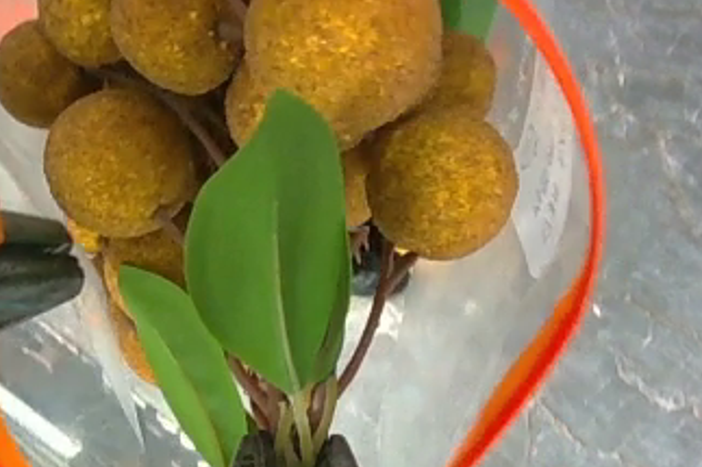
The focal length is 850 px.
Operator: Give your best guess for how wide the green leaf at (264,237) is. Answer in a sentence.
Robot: For the green leaf at (264,237), the width is 23 mm.
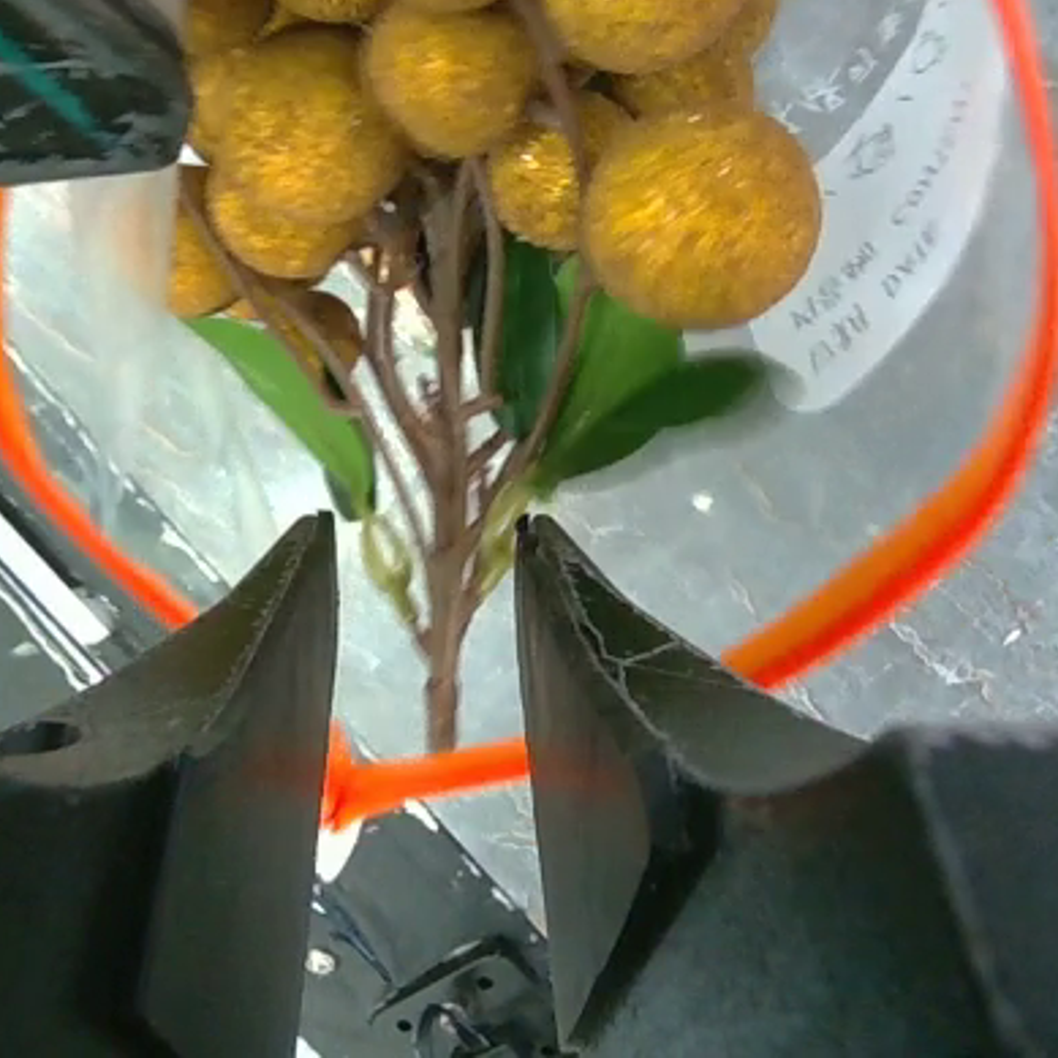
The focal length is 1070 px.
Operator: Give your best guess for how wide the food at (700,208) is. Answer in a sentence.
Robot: For the food at (700,208), the width is 27 mm.
